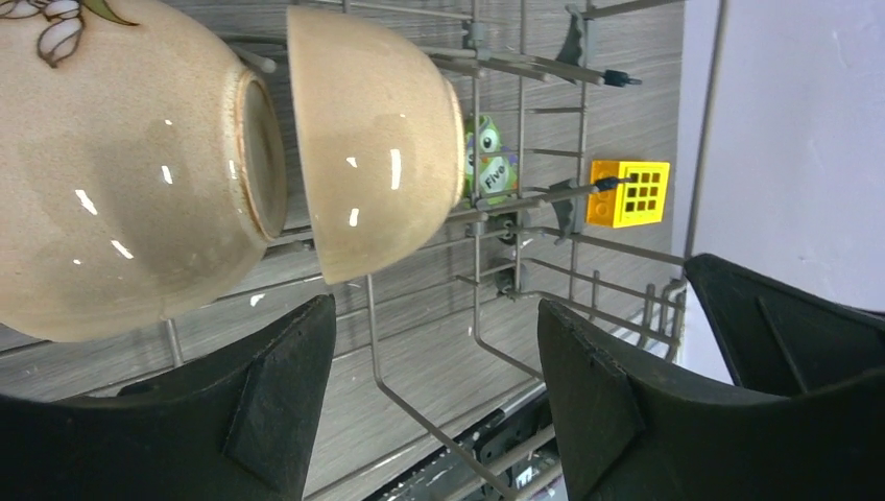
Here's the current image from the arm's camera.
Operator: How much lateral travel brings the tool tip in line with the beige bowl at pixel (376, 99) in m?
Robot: 0.020 m left.
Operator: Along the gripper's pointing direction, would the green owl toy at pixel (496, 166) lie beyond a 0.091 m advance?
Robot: Yes.
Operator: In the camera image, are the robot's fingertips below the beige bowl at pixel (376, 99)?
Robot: Yes.
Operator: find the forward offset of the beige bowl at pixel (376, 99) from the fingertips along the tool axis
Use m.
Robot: 0.057 m.
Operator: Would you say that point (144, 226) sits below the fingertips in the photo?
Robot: No.
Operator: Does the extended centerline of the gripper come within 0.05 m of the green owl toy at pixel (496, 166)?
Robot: No.
